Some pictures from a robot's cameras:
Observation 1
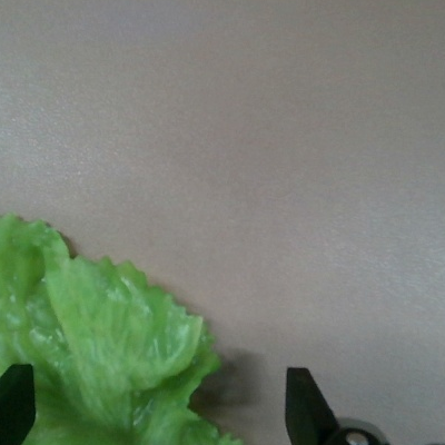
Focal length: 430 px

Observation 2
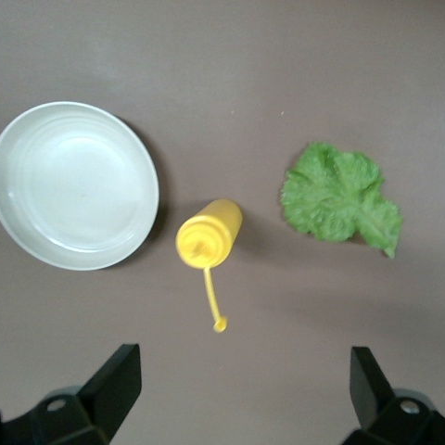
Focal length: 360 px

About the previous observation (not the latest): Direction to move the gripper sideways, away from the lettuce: right.
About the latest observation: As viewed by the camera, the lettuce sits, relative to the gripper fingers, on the right.
